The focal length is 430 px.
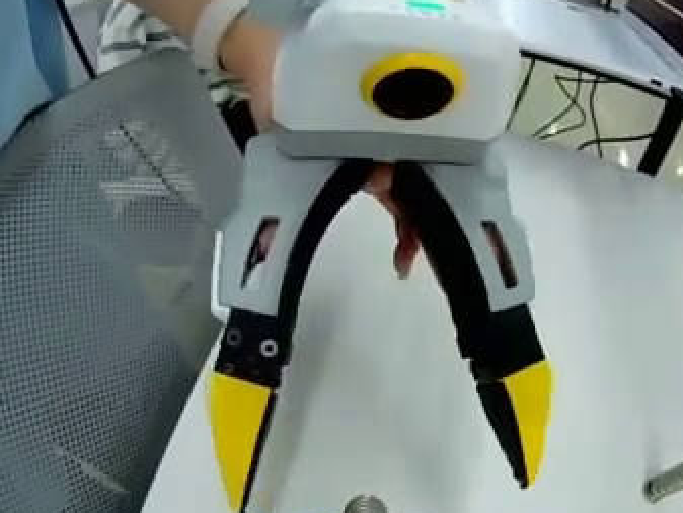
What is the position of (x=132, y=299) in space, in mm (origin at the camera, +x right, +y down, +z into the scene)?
(-131, 22, 247)

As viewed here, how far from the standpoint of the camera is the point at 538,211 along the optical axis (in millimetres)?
380

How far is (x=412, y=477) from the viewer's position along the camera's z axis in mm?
210

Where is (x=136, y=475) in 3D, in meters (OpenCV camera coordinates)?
(-0.134, 0.133, 0.227)

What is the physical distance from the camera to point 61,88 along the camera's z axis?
0.683 feet

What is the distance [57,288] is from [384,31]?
213mm

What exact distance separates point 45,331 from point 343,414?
180 mm

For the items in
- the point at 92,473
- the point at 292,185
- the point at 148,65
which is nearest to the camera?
the point at 292,185

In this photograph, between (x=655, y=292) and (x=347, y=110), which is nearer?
(x=347, y=110)

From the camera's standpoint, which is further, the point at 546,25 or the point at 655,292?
the point at 546,25

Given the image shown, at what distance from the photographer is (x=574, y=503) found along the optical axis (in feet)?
0.631

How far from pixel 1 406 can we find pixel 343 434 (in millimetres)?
196

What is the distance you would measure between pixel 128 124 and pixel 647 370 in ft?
1.320

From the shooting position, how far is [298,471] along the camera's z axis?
213 mm

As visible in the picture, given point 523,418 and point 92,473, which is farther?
point 92,473

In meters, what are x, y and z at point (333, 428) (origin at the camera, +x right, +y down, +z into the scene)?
(-0.005, 0.098, 0.231)

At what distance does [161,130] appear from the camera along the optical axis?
0.268m

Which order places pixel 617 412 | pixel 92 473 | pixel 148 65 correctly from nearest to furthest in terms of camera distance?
pixel 92 473 → pixel 617 412 → pixel 148 65

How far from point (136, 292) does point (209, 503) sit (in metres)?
0.136

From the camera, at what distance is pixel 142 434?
9.33 inches

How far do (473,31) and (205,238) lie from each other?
244 millimetres

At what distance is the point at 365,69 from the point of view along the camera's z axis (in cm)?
10.7

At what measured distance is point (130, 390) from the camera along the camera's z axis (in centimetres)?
23.7
